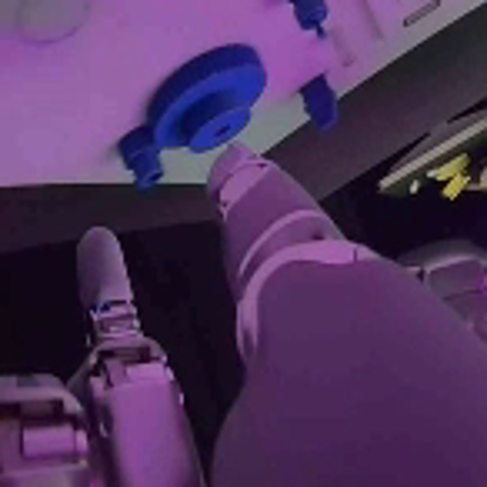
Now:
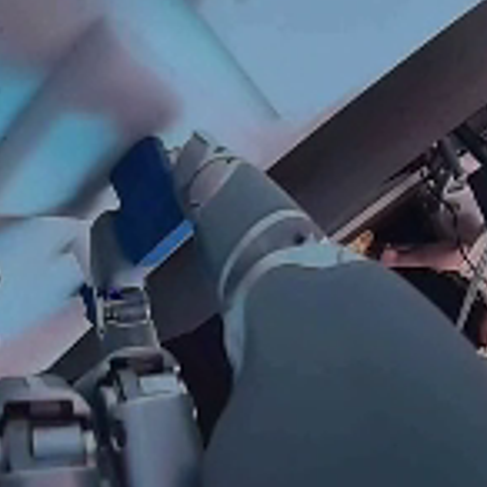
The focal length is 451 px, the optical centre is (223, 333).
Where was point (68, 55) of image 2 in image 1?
out of view
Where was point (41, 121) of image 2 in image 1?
out of view
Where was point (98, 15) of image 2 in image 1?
out of view
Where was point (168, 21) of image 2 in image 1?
out of view
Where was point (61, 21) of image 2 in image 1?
out of view
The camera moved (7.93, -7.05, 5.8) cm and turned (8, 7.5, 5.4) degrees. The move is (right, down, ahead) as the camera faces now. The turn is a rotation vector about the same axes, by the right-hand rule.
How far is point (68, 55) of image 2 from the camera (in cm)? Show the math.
Match in image 1: out of view, so can't triangulate
Depth ≈ 8.9 cm
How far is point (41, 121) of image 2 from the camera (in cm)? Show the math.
Match in image 1: out of view, so can't triangulate
Depth ≈ 9.7 cm
